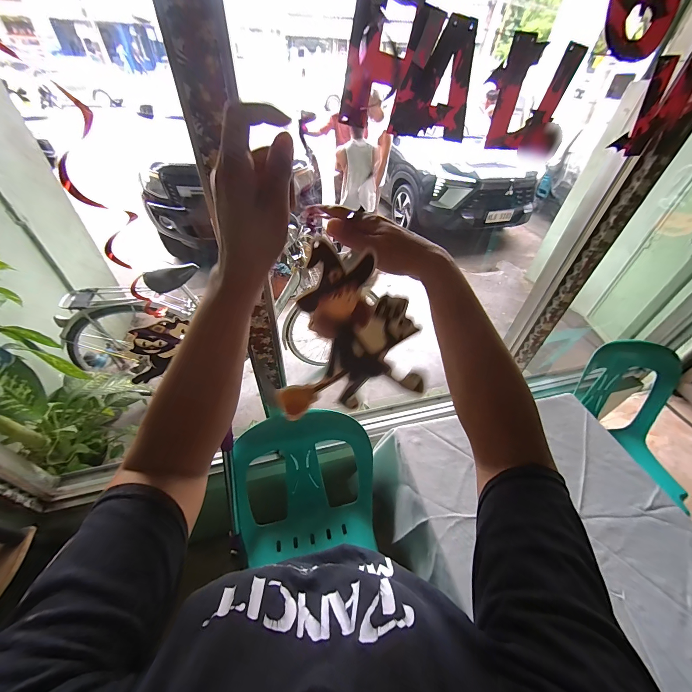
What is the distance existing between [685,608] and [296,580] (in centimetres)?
80.0

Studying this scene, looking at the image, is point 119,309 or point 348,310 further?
point 119,309

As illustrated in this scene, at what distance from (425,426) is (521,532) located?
607 millimetres

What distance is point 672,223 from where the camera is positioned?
191.3cm

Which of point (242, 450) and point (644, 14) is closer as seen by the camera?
point (644, 14)

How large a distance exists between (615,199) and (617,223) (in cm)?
6.0

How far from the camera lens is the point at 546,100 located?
445 millimetres

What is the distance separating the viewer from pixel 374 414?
108.7 centimetres

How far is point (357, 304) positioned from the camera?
292mm

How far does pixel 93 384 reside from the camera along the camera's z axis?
1.121 metres

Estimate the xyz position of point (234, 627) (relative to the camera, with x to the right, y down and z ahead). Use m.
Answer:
(-0.082, 0.208, 0.216)

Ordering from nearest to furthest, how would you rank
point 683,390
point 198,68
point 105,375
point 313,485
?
point 198,68, point 313,485, point 105,375, point 683,390

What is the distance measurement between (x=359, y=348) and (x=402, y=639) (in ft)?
0.744

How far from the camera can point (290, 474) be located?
879 mm

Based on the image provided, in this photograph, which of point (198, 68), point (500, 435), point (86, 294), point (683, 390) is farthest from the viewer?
point (683, 390)

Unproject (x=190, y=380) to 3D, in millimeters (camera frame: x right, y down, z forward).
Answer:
(-148, 33, 277)

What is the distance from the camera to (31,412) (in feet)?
3.003

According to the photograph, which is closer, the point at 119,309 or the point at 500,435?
the point at 500,435

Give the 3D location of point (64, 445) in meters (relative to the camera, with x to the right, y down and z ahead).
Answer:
(-0.959, 0.338, 0.993)

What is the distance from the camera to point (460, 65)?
395 millimetres

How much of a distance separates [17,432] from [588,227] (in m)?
1.779

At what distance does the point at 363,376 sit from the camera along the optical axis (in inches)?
11.68

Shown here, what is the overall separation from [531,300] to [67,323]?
1.933 meters
